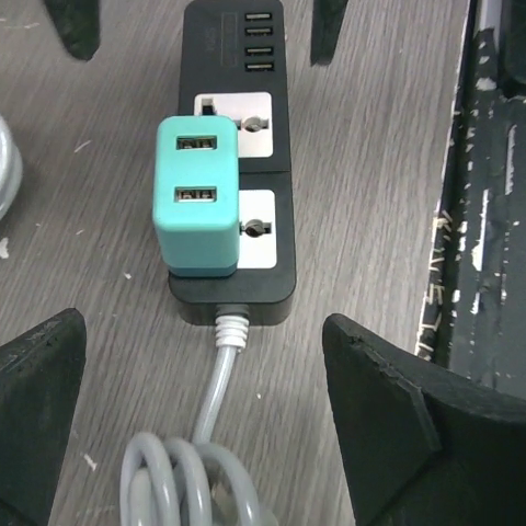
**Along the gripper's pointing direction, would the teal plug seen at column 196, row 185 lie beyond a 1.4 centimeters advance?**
yes

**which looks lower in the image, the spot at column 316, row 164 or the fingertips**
the fingertips

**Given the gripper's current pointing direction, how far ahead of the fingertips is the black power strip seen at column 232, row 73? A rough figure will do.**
12 centimeters

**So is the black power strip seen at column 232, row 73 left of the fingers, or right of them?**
right

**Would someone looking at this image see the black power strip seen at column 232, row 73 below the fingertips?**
no

